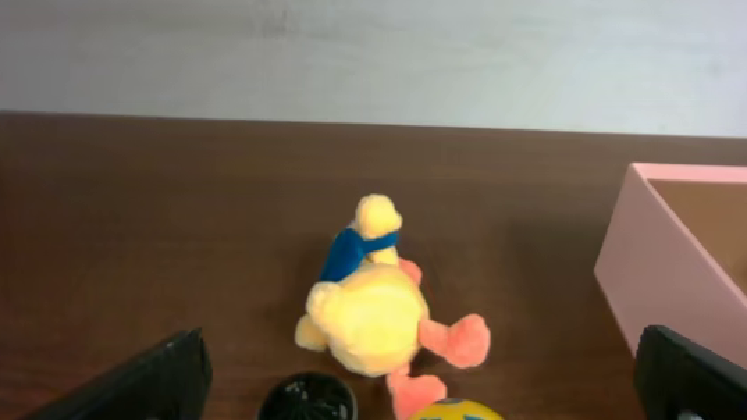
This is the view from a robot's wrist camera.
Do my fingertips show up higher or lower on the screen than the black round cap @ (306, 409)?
higher
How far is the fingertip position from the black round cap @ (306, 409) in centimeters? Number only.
17.0
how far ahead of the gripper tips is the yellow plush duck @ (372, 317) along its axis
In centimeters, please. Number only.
12.9
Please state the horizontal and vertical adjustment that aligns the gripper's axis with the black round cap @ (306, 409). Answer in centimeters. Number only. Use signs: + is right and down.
[-6.1, 13.1]
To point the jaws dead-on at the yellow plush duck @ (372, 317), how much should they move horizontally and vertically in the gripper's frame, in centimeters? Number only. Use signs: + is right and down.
[-3.0, 10.5]
